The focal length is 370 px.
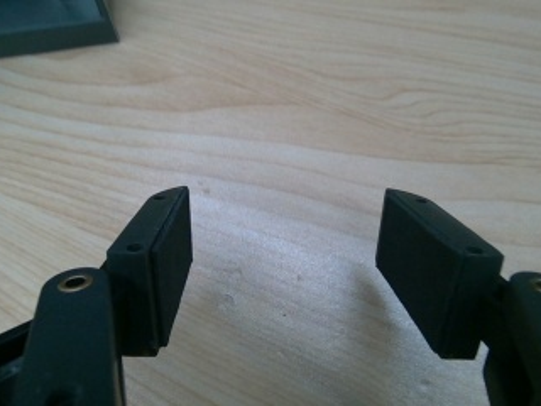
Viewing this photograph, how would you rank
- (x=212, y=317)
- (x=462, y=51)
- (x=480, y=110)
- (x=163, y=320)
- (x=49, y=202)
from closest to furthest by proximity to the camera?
(x=163, y=320) < (x=212, y=317) < (x=49, y=202) < (x=480, y=110) < (x=462, y=51)

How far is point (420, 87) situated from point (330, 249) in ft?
0.293

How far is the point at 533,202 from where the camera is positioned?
0.130 metres

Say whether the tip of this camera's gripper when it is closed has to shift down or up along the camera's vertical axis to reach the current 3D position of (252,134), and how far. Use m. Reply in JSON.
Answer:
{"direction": "up", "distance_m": 0.036}

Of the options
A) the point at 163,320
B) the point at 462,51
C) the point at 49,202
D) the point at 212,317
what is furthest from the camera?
the point at 462,51

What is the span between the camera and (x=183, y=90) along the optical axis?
16.2 centimetres

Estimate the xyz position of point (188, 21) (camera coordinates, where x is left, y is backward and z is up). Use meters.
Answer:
(0.043, -0.191, 0.095)

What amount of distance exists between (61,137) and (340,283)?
0.410ft

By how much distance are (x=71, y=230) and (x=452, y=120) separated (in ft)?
0.496

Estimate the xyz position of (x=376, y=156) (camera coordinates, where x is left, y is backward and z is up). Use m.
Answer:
(-0.040, -0.141, 0.018)

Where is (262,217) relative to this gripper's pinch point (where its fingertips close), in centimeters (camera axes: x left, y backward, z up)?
(0.7, -1.5, 0.4)

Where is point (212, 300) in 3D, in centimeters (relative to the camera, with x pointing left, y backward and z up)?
(1.8, -11.2, -3.0)

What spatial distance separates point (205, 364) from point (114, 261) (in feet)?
0.165

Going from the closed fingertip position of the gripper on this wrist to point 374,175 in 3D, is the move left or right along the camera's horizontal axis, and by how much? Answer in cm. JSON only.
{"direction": "right", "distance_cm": 3.4}

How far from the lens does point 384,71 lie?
167 millimetres

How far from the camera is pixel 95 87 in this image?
6.48 inches

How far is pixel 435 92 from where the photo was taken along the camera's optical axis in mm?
160

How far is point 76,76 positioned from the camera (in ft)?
0.554

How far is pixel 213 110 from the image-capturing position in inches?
6.10

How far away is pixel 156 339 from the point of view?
0.073m

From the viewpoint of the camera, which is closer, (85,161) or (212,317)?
(212,317)

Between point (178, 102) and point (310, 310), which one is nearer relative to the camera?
point (310, 310)

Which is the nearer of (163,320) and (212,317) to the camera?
(163,320)

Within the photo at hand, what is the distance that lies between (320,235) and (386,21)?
12.7 centimetres

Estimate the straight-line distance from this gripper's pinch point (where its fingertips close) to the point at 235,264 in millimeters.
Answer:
20

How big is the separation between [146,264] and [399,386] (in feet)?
0.249

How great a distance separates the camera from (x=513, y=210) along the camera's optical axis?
0.421ft
